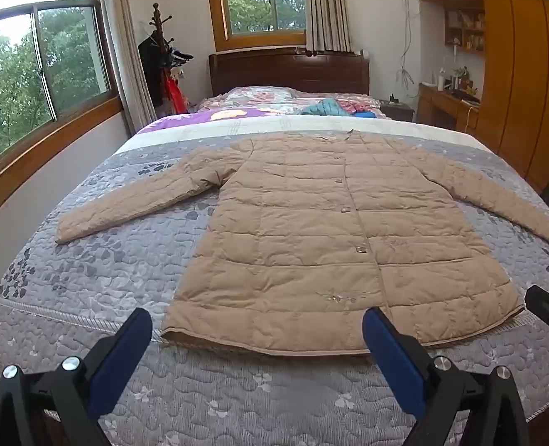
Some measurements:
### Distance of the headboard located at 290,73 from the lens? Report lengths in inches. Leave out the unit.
99.5

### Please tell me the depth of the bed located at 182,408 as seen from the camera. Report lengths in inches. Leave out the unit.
7.6

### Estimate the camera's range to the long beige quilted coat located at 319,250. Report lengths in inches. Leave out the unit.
13.3

